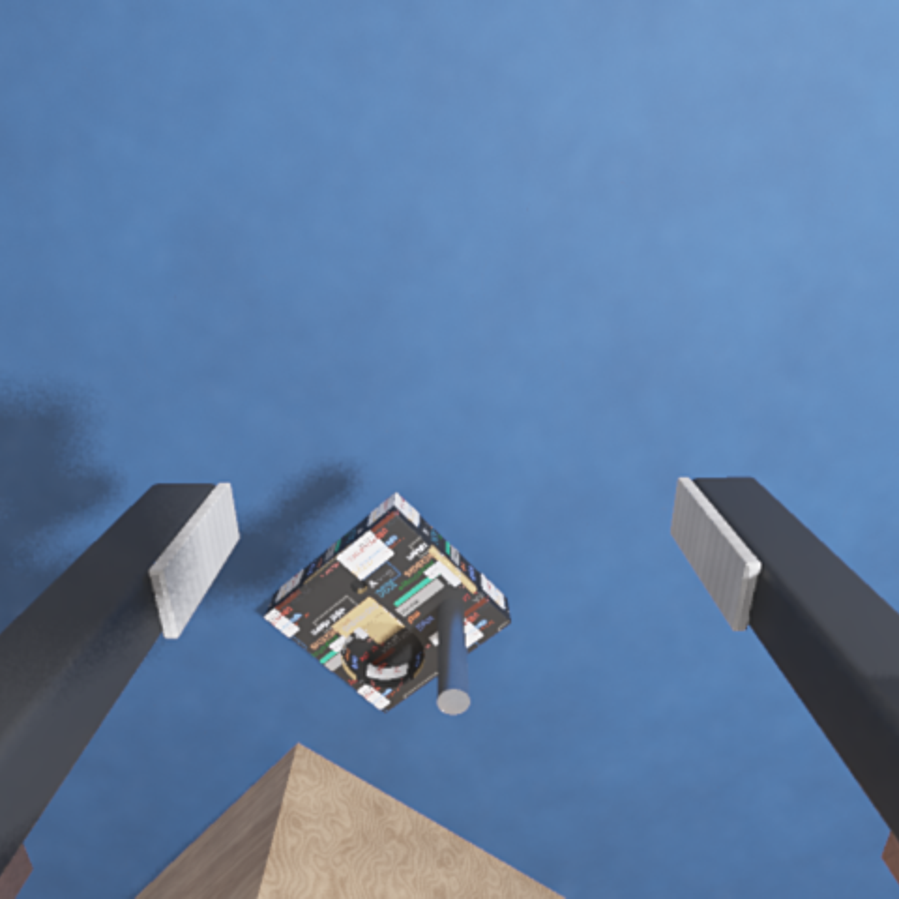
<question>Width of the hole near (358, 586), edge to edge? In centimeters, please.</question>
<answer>~0.8 centimetres</answer>
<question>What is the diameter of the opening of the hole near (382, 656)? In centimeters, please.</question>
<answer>~4.5 centimetres</answer>
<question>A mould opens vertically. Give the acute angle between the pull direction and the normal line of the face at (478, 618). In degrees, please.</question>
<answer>~0 deg</answer>
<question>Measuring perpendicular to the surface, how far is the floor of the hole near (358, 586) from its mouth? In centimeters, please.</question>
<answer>~0.4 centimetres</answer>
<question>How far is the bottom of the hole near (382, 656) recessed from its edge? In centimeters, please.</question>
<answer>~1.6 centimetres</answer>
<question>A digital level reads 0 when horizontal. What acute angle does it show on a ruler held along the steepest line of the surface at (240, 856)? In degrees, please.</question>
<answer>~90 deg</answer>
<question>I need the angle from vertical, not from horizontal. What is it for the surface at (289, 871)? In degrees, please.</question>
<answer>~0 deg</answer>
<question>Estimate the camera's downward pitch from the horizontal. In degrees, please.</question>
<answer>~67 deg</answer>
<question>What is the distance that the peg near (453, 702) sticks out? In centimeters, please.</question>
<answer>~6.3 centimetres</answer>
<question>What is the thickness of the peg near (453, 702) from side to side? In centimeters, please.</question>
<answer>~1.4 centimetres</answer>
